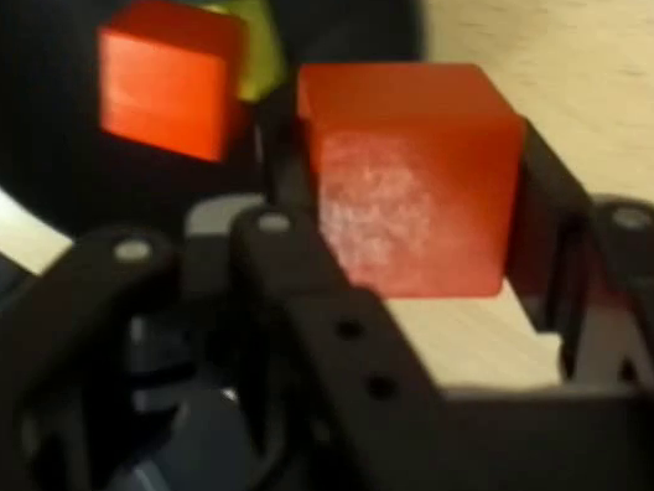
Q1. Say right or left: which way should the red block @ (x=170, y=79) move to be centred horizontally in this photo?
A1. right

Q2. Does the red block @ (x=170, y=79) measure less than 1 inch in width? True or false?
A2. false

